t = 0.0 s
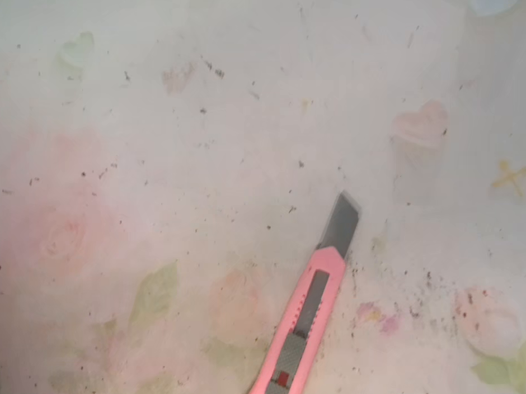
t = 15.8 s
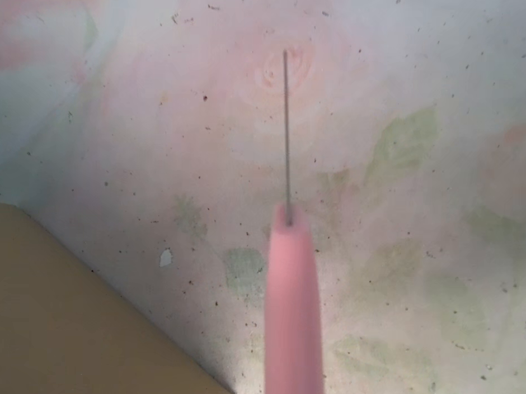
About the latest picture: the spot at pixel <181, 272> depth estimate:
26 centimetres
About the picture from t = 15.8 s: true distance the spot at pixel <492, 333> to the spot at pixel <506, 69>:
14 centimetres
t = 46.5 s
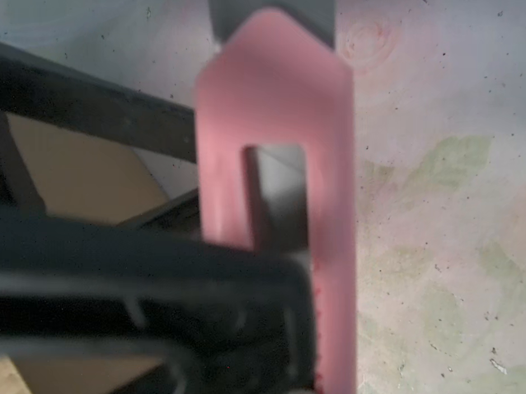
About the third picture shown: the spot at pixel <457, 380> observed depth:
23 centimetres
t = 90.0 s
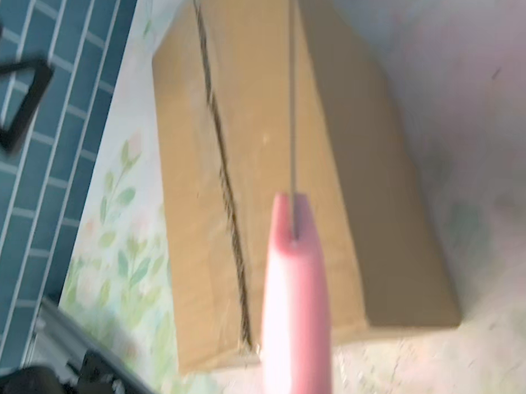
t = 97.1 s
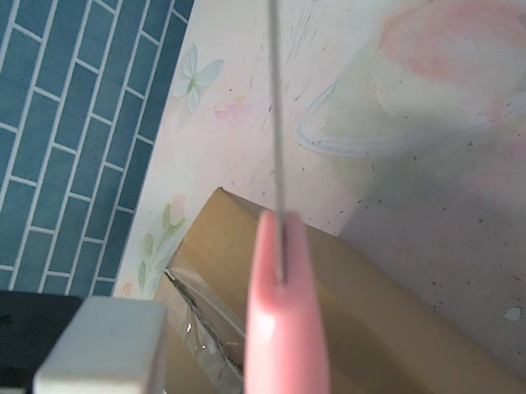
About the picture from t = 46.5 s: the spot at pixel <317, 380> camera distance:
7 centimetres
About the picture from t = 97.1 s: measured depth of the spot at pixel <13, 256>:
60 centimetres
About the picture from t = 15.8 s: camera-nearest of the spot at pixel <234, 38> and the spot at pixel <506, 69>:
the spot at pixel <506, 69>
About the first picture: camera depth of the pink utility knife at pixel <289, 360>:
23 centimetres
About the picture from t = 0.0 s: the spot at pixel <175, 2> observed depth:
36 centimetres
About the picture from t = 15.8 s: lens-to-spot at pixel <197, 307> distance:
25 centimetres
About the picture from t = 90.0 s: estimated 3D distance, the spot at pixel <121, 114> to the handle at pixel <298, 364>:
70 centimetres
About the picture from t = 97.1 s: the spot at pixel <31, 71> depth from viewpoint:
59 centimetres
